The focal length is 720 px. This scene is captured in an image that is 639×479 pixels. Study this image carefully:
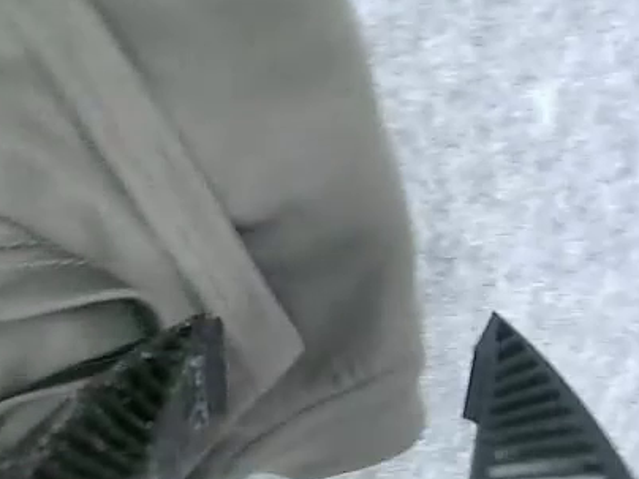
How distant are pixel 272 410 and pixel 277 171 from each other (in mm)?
68

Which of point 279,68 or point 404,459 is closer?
point 279,68

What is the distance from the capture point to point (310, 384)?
202mm

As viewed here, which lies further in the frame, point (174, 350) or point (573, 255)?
point (573, 255)

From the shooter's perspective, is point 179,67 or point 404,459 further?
point 404,459

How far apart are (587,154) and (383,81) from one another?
0.081 metres

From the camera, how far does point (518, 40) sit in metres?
0.210

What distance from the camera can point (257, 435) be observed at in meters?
0.200

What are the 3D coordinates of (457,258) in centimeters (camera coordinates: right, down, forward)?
(4.4, 0.6, 23.1)

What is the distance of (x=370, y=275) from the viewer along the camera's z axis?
0.200m

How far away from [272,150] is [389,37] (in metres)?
0.047

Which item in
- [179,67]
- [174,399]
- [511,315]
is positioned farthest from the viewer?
[511,315]

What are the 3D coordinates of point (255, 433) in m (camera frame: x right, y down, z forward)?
(-0.018, 0.054, 0.199)

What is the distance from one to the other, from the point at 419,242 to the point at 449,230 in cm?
1.1

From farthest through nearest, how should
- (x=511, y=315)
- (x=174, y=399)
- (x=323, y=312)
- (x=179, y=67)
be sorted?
1. (x=511, y=315)
2. (x=323, y=312)
3. (x=179, y=67)
4. (x=174, y=399)

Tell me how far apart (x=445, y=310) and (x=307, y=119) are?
0.091 metres

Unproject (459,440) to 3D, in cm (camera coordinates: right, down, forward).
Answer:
(5.1, 7.3, 26.5)

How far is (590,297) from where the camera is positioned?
26.7cm

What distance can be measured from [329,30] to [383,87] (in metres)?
0.029

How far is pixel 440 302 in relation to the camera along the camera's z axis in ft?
0.771

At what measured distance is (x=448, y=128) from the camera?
0.212m

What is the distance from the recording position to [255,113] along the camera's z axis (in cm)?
17.3

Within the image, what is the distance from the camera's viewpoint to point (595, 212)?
250 mm
